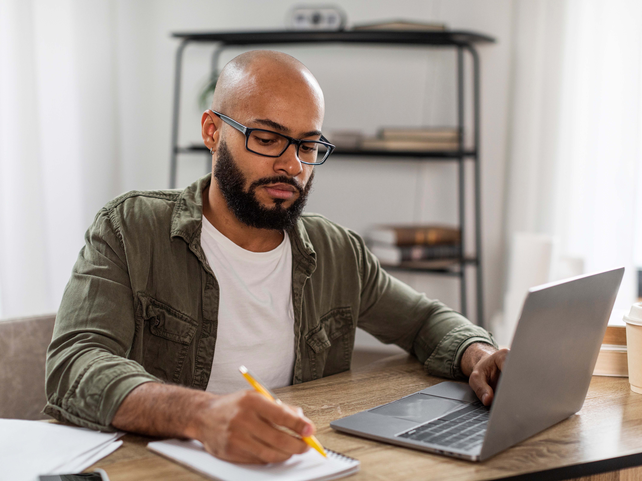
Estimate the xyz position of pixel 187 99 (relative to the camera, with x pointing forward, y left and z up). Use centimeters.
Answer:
(321, 67, 71)

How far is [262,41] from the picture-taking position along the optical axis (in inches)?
114

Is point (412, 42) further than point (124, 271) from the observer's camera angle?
Yes

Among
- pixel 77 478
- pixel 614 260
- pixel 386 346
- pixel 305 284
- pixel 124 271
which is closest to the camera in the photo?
pixel 77 478

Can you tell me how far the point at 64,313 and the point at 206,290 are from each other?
29cm

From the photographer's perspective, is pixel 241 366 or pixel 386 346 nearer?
pixel 241 366

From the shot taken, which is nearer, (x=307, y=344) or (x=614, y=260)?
(x=307, y=344)

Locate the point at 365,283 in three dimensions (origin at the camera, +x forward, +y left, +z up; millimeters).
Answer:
(1515, -106, -103)

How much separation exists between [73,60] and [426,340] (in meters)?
2.06

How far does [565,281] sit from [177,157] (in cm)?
268

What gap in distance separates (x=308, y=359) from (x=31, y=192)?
59.7 inches

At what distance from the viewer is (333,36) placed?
9.04 feet

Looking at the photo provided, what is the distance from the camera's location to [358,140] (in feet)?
9.16

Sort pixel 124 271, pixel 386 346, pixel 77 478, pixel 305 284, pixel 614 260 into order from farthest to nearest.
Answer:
pixel 386 346 → pixel 614 260 → pixel 305 284 → pixel 124 271 → pixel 77 478

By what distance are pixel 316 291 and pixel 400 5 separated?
2.03 meters

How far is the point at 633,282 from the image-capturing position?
98.1 inches

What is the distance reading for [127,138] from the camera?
325 cm

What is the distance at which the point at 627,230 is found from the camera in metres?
2.48

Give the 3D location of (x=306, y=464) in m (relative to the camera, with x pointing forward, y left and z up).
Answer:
(0.80, 0.02, -0.28)

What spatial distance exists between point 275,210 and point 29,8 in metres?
1.67

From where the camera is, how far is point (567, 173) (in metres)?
2.65

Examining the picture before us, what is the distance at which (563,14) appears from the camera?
2.67 metres

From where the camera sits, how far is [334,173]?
10.3 feet
